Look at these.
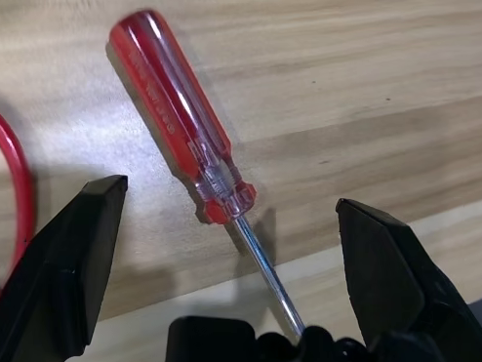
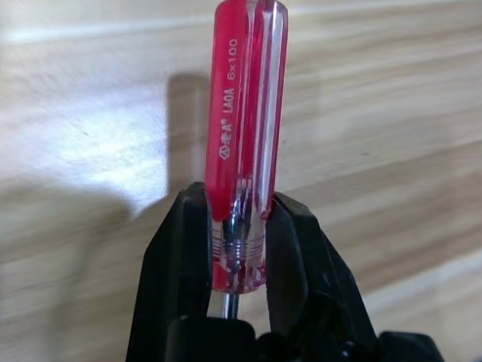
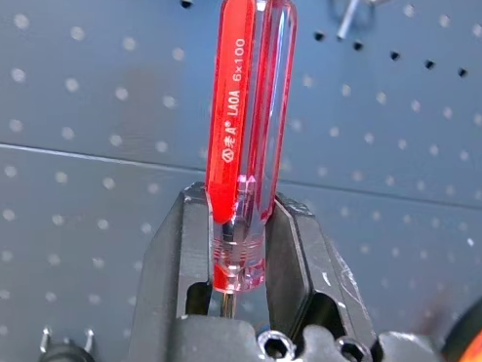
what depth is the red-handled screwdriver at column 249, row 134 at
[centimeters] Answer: about 10.9 cm
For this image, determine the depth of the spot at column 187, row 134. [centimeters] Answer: about 20.7 cm
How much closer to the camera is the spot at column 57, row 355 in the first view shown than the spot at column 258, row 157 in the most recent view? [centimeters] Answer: 3.0 cm
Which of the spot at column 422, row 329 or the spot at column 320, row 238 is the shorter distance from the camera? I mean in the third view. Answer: the spot at column 320, row 238
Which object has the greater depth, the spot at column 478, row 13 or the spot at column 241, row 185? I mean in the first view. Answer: the spot at column 478, row 13
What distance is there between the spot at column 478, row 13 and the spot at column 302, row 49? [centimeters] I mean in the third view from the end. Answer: about 12.1 cm
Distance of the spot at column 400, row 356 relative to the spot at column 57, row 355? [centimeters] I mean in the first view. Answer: about 6.9 cm
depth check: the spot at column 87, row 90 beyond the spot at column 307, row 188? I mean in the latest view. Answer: nope
